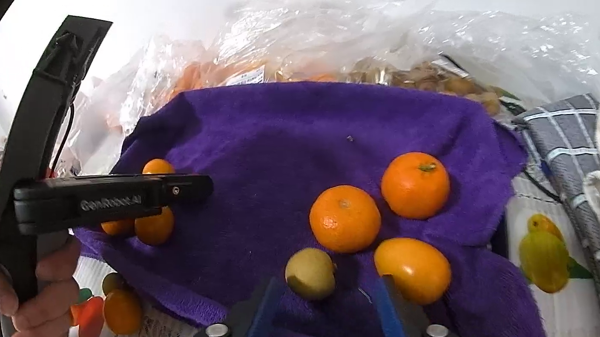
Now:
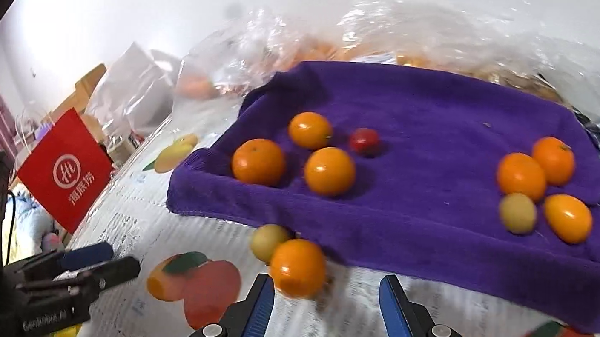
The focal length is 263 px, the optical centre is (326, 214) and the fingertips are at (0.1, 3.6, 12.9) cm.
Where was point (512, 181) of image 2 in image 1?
[320, 228]
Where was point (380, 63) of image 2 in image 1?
[246, 83]
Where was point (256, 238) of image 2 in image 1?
[103, 285]
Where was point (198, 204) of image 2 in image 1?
[86, 249]
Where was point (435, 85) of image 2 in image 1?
[299, 99]
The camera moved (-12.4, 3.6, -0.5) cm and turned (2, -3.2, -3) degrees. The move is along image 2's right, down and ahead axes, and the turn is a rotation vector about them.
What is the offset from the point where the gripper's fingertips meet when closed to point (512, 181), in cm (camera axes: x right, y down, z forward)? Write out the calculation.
Match in image 1: (320, 228)
Lens distortion: too large to triangulate
Estimated depth ≈ 14.8 cm
Right of the camera ≈ 12.9 cm
Down from the camera ≈ -2.3 cm
Offset = (right, down, depth) - fingertips = (12.9, -2.3, 14.8) - (0.1, 3.6, 12.9) = (12.8, -5.9, 1.9) cm
Between the fingers? no
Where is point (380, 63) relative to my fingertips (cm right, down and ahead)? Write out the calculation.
Match in image 1: (246, 83)
Lens distortion: too large to triangulate
Estimated depth ≈ 26.4 cm
Right of the camera ≈ 6.3 cm
Down from the camera ≈ -17.5 cm
Offset = (right, down, depth) - fingertips = (6.3, -17.5, 26.4) - (0.1, 3.6, 12.9) = (6.2, -21.1, 13.5) cm
Between the fingers? no
